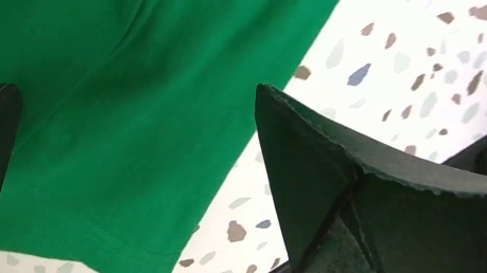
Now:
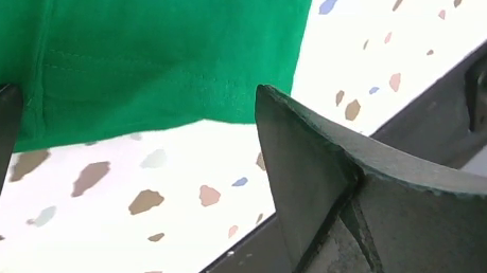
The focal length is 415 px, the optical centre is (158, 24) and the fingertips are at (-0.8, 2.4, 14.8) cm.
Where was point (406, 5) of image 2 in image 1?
[425, 87]
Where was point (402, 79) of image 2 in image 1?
[417, 151]
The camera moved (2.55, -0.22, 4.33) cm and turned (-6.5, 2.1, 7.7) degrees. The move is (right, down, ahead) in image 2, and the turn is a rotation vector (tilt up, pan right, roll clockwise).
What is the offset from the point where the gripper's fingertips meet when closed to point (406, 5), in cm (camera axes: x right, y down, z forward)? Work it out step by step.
In image 1: (425, 87)
Lens distortion: small
Corrected for the turn = (425, 87) rotated by (6.5, -2.1, -7.7) degrees = (405, 5)
Disparity in x = 405 - 406 = -1 px, too small to triangulate
Depth ≈ 25.3 cm
Right of the camera ≈ 15.3 cm
Down from the camera ≈ -1.2 cm
From the fingertips = (right, down, depth) - fingertips = (15.3, -1.2, 25.3) - (-0.8, 2.4, 14.8) = (16.1, -3.6, 10.5) cm
Between the fingers? no
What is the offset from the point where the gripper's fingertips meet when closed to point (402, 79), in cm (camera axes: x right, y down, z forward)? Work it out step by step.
In image 1: (417, 151)
Lens distortion: too large to triangulate
Depth ≈ 28.1 cm
Right of the camera ≈ 16.7 cm
Down from the camera ≈ 3.8 cm
From the fingertips = (right, down, depth) - fingertips = (16.7, 3.8, 28.1) - (-0.8, 2.4, 14.8) = (17.5, 1.4, 13.3) cm
Between the fingers? no
